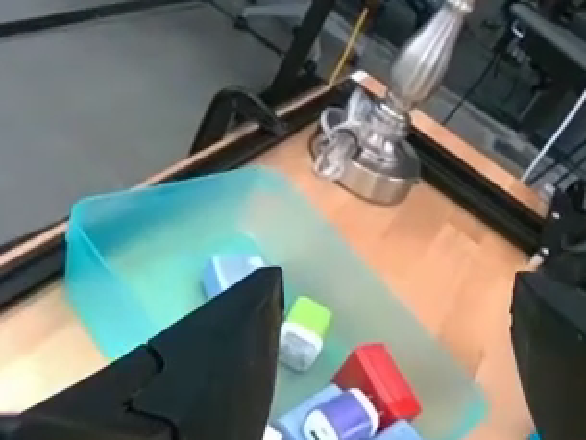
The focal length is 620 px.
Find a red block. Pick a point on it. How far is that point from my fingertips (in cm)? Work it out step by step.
Where the fingertips would meet: at (394, 295), depth ≈ 11.0 cm
Red block: at (371, 373), depth ≈ 41.7 cm
Ahead = object depth − fingertip depth = 41.7 − 11.0 = 30.7 cm
Right of the fingertips ≈ 1.4 cm
Down from the fingertips ≈ 10.6 cm
Total distance = √(ahead² + right² + down²) = √(30.7² + 1.4² + 10.6²) = 32.5 cm
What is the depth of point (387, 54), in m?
3.401
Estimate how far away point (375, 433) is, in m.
0.387
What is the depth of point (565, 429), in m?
0.085
